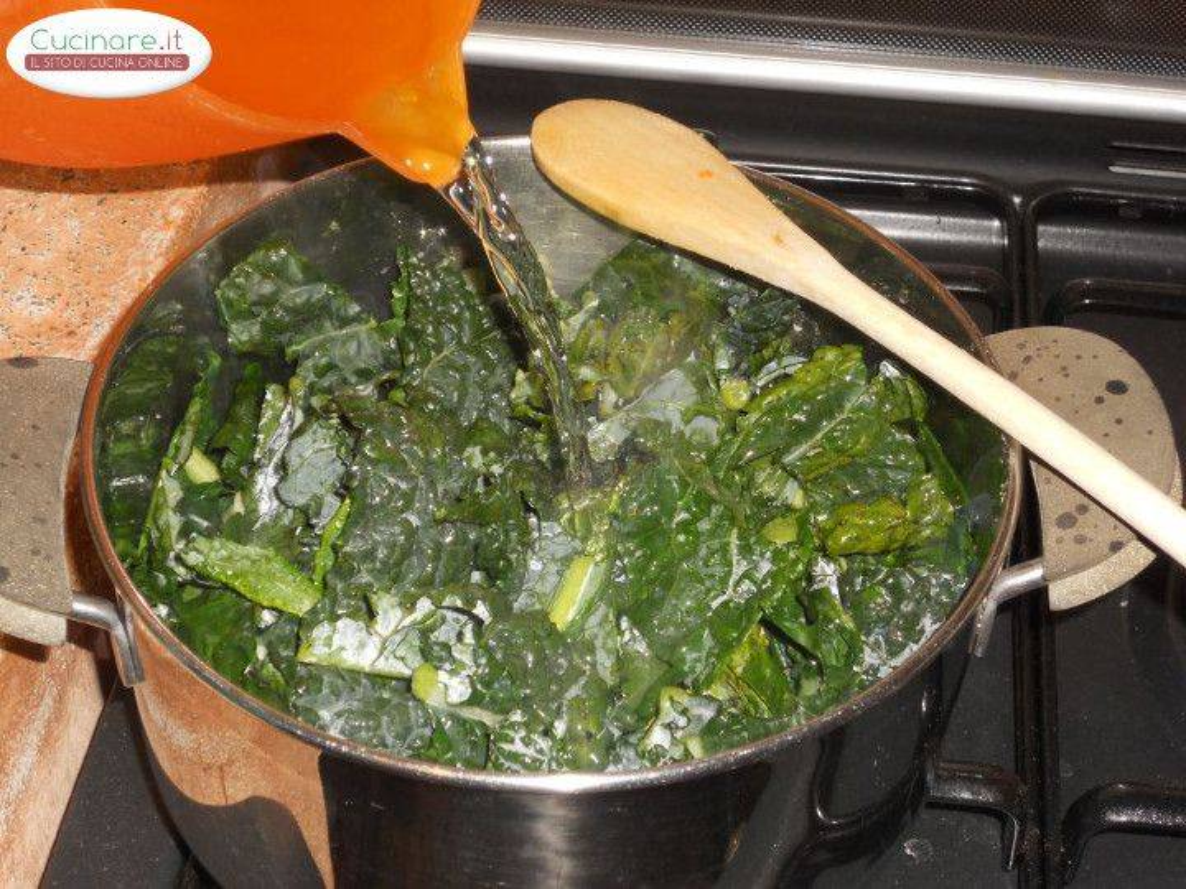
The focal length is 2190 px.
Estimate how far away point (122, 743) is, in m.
0.706
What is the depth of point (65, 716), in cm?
70.2
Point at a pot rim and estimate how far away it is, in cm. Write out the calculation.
Pixel: (541, 782)
Edges: (99, 552), (989, 585)
Span in pixels = sqrt((989 - 99)^2 + (585 - 552)^2) = 891 px
Physical span ≈ 22.3 cm
Depth = focal length * physical span / span in pixels = 2190 * 22.3 / 891 = 54.8 cm
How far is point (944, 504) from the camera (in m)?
0.665
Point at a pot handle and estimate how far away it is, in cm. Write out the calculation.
Pixel: (1061, 506)
Edges: (1071, 605), (1094, 335)
Span in pixels = sqrt((1094 - 1071)^2 + (605 - 335)^2) = 271 px
Physical span ≈ 7.8 cm
Depth = focal length * physical span / span in pixels = 2190 * 7.8 / 271 = 63.0 cm
